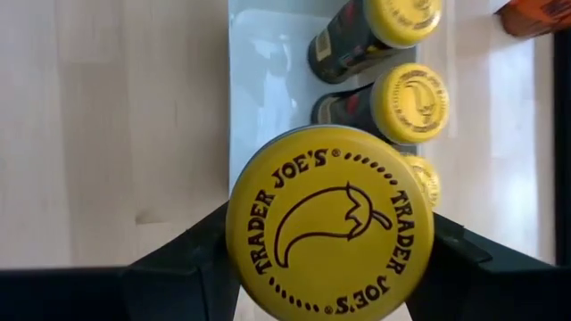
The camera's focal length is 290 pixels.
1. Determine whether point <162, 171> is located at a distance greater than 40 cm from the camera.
No.
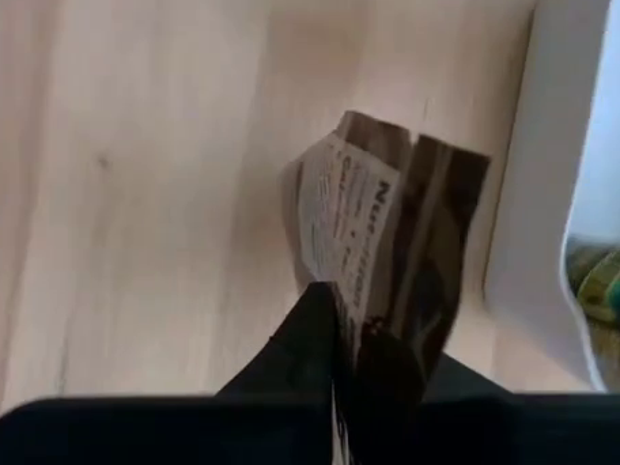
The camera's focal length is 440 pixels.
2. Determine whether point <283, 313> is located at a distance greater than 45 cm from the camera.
No.
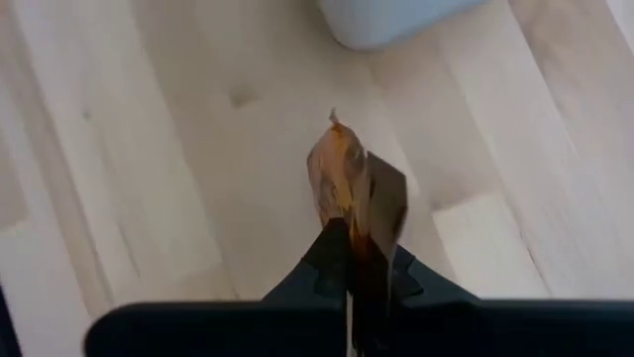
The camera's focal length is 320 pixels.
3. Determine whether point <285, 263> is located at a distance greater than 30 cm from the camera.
No.
